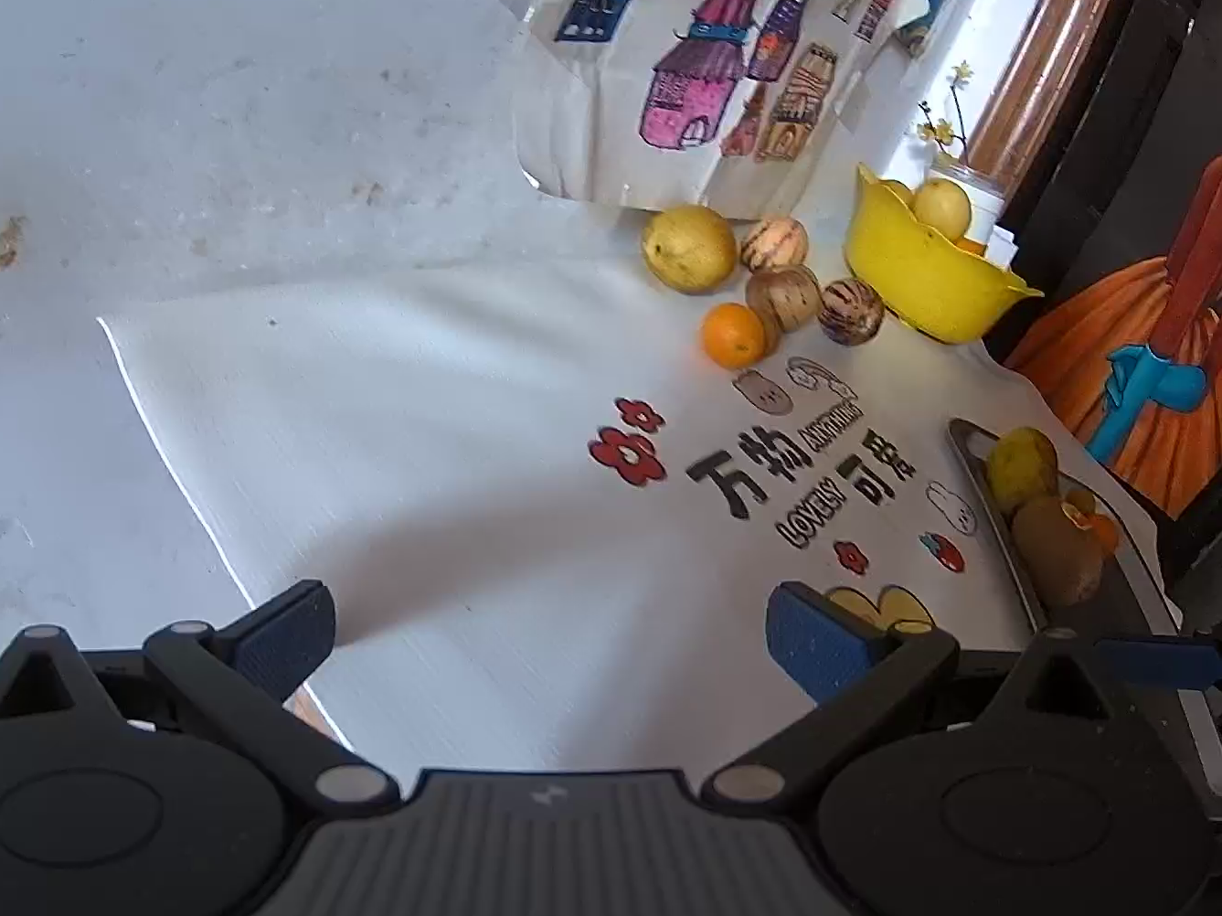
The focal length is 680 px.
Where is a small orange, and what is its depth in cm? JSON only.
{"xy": [734, 335], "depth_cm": 33.1}
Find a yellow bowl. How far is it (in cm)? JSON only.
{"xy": [942, 290], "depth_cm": 51.4}
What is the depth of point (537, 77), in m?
0.270
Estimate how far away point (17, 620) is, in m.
0.131
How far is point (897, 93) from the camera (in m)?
0.549
